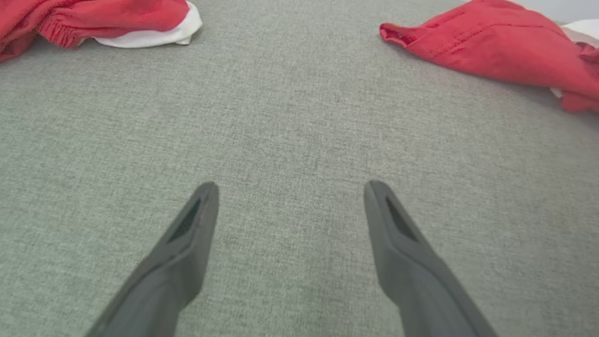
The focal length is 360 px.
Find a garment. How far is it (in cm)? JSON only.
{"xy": [491, 39], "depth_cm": 23.4}
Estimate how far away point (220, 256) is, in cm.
15.7
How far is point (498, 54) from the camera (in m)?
0.233
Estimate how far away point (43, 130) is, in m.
0.190
